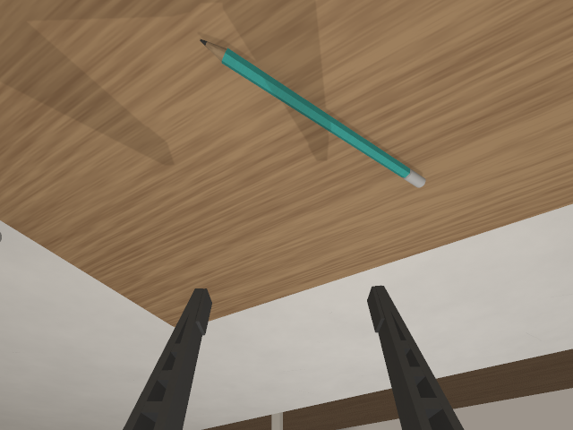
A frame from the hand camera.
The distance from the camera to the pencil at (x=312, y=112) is fourteen centimetres.
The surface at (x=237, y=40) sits twelve centimetres from the camera.
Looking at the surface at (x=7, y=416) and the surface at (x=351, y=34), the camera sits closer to the surface at (x=351, y=34).
